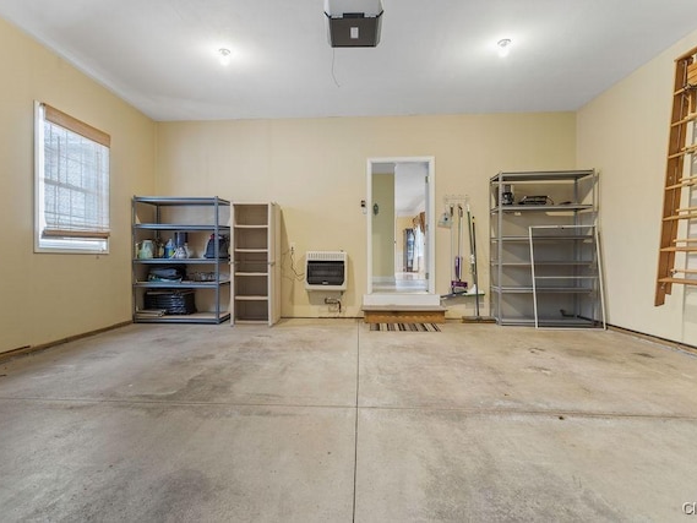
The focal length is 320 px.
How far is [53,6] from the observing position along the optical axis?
2538 millimetres

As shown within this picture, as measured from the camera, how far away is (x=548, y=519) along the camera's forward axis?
1.10 m

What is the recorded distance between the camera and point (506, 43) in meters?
3.13

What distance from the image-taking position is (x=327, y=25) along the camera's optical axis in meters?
2.59

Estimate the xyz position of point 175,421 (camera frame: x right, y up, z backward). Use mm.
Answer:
(-921, -854, -1687)

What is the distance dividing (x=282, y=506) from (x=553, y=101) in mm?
5300

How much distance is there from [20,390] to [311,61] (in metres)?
3.69

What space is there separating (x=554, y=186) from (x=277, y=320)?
4368 mm

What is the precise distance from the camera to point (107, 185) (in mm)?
3879

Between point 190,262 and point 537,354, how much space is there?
4113mm

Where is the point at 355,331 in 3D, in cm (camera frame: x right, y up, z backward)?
(8, -85, -395)

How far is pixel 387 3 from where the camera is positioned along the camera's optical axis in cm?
259

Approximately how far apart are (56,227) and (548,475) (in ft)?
14.2

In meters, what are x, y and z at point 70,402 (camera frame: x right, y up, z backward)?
(-1.69, -0.86, -1.90)

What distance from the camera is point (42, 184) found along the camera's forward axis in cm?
301

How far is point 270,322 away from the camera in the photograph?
424 centimetres

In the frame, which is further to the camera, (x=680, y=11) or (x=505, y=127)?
(x=505, y=127)

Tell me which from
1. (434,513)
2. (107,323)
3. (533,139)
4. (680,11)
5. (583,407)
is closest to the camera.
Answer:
(434,513)

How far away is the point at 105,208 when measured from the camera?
3.86 m

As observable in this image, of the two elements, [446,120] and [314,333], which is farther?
[446,120]

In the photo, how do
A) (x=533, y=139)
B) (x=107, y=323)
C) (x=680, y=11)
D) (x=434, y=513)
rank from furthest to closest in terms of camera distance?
(x=533, y=139), (x=107, y=323), (x=680, y=11), (x=434, y=513)

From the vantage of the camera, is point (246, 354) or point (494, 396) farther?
point (246, 354)

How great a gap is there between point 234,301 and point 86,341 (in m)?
1.62
